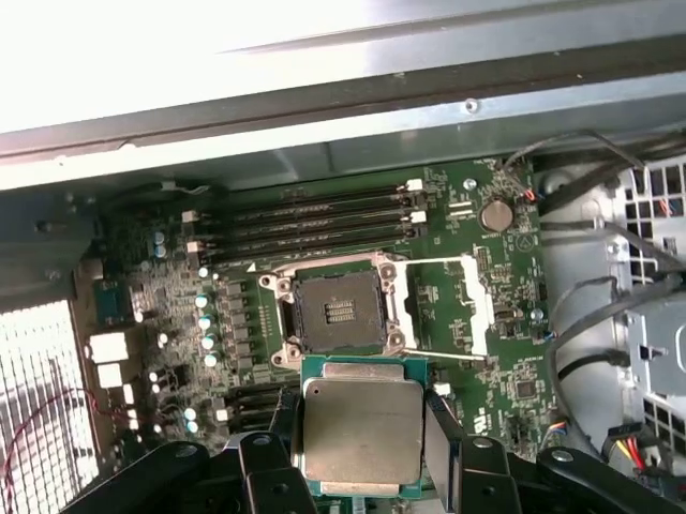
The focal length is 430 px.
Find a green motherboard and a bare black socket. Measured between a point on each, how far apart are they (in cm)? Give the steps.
Green motherboard: pixel (215, 322), depth ~ 29.7 cm
Bare black socket: pixel (338, 311), depth ~ 29.2 cm
Gap in the image plane ~ 8.6 cm
Depth gap = 29.7 - 29.2 = 0.5 cm
Distance = sqrt(gap in the image plane**2 + depth gap**2) = sqrt(8.6**2 + 0.5**2) = 8.6 cm
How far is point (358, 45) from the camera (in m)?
0.309
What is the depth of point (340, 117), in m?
0.139
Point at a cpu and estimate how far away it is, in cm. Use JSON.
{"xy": [361, 429], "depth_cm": 14.9}
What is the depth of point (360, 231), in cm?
29.0
